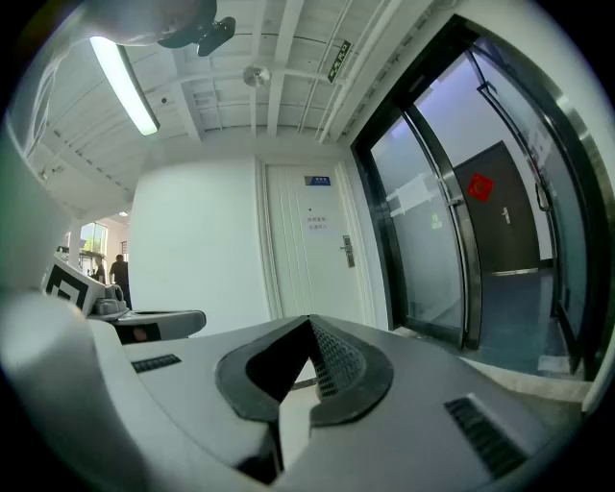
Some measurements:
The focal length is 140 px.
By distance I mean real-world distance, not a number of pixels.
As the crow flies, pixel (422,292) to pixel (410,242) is 48 cm.
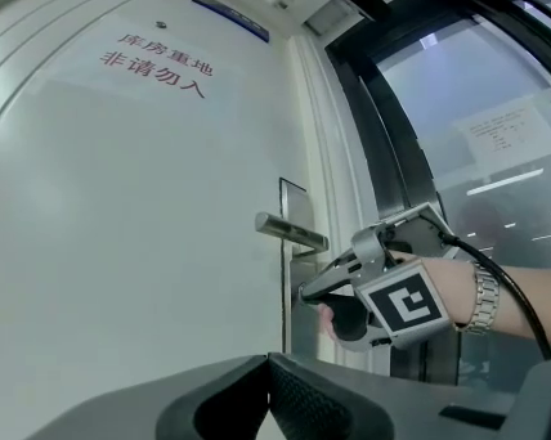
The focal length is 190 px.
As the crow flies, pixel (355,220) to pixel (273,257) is 21 cm.
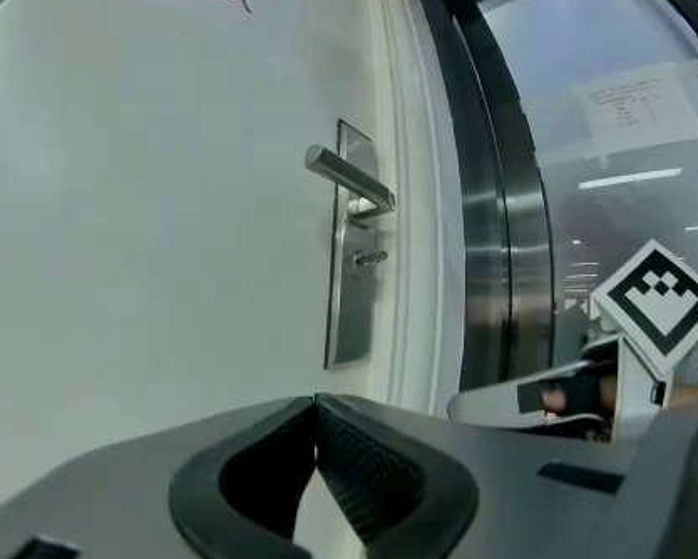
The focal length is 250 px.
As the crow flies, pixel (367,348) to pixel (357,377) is 4 cm.
